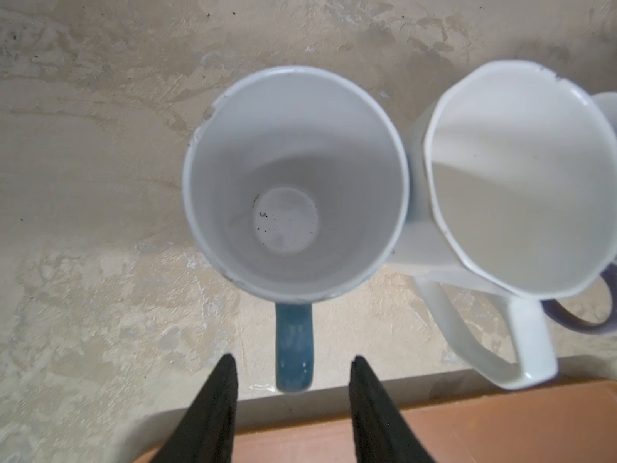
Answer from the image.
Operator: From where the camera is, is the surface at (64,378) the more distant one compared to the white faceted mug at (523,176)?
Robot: Yes.
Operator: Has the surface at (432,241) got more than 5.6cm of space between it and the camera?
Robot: Yes.
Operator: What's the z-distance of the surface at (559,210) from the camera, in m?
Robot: ~0.116m.
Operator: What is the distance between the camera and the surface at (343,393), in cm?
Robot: ~18.8cm.
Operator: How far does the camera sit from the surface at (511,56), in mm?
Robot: ~239mm.
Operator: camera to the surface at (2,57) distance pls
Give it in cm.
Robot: ~17.8cm.
